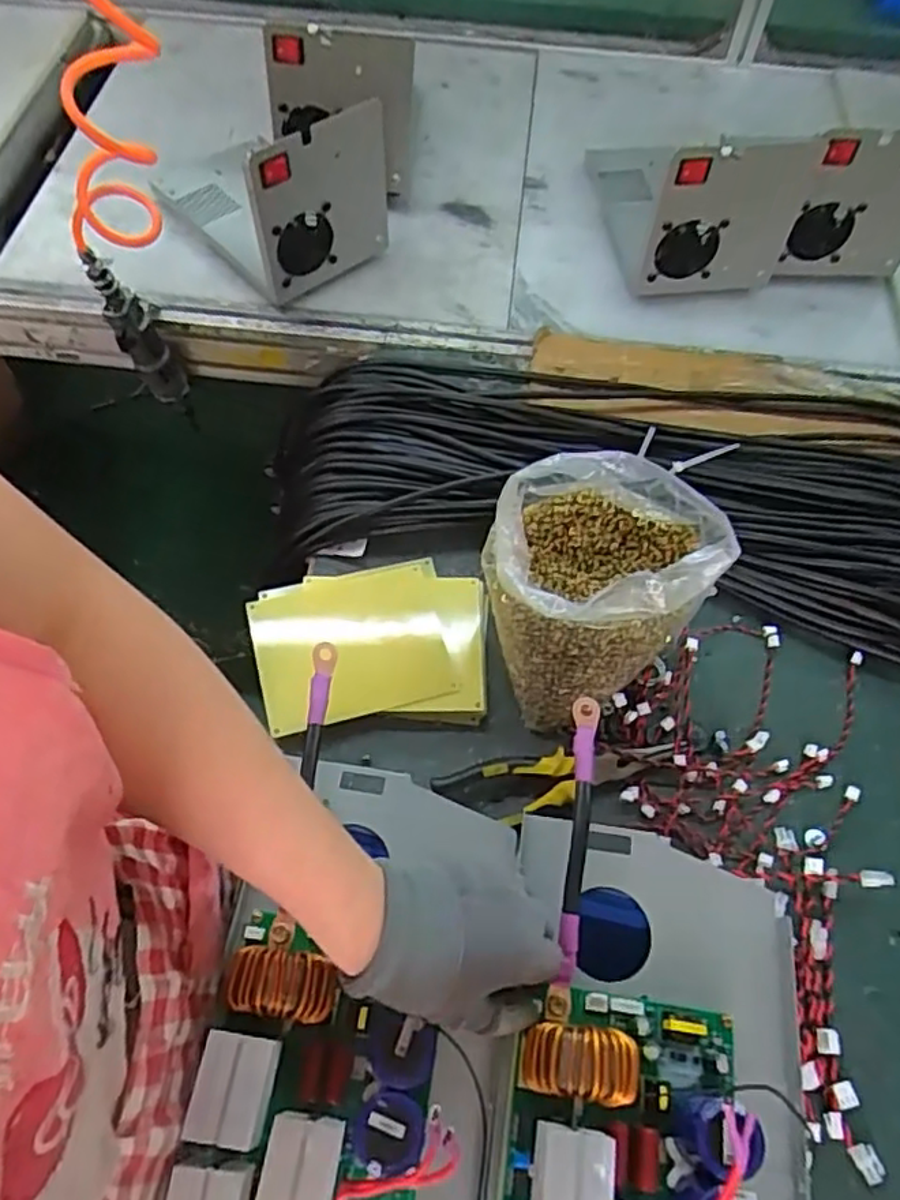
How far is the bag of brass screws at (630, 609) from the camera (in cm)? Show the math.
Edge pixels: (560, 453), (560, 728)
Physical size ≈ 21.5 cm
Size in pixels = 728 - 453 = 275 px
Focal length ≈ 770 px
Depth = focal length * physical size / size in pixels = 770 * 21.5 / 275 = 60.2 cm
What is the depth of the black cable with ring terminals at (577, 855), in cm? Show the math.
Edge pixels: (588, 697), (558, 1022)
Physical size ≈ 20.3 cm
Size in pixels = sqrt((588 - 558)^2 + (1022 - 697)^2) = 326 px
Depth = focal length * physical size / size in pixels = 770 * 20.3 / 326 = 47.9 cm
